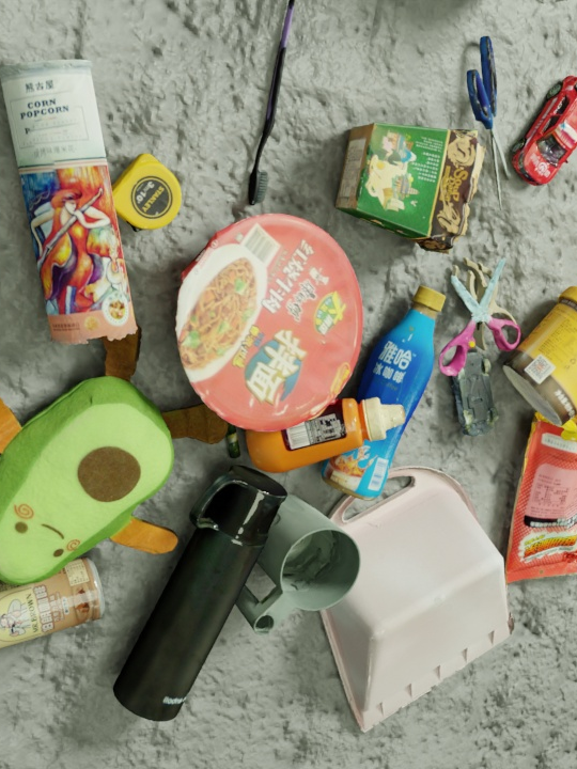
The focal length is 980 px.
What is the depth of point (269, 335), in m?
0.85
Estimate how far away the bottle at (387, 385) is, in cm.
98.1
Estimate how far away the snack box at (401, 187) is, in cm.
91.3
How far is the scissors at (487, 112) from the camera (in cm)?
95.1
